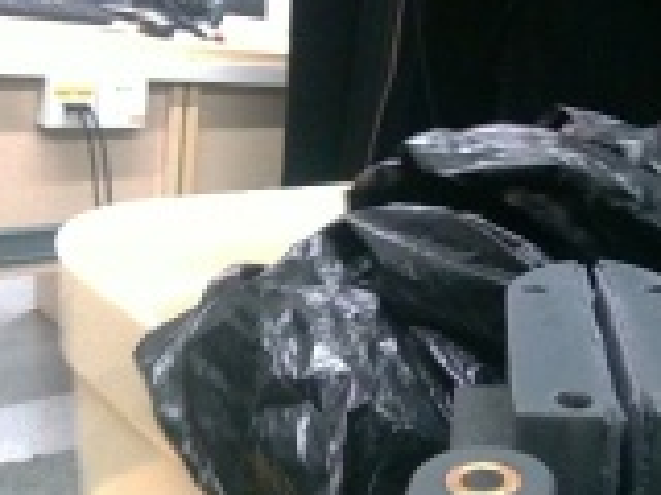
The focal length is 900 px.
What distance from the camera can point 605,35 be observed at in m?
1.387

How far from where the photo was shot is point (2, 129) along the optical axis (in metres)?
1.572

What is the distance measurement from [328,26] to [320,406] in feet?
4.953

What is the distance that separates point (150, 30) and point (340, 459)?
5.853 feet

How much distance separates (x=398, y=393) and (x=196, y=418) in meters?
0.029

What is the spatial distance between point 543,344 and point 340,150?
1.584 meters

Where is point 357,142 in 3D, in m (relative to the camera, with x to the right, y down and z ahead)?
(0.057, -0.188, 1.644)

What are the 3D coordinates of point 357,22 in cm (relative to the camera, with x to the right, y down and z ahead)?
(5.5, -38.8, 158.7)

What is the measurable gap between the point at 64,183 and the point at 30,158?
0.240 ft

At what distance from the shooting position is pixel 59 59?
157.6 cm

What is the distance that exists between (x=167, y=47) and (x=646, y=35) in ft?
2.860

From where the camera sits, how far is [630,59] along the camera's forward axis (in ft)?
4.453

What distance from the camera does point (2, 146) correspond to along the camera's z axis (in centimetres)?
158.0

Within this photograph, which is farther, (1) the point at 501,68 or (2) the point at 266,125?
(2) the point at 266,125

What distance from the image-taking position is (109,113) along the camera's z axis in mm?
1652

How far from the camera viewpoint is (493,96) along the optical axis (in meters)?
1.623

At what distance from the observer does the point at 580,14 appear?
1422 mm

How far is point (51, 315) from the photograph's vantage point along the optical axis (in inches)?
88.85

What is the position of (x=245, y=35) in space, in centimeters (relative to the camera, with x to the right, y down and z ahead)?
(-16.5, -44.6, 197.6)
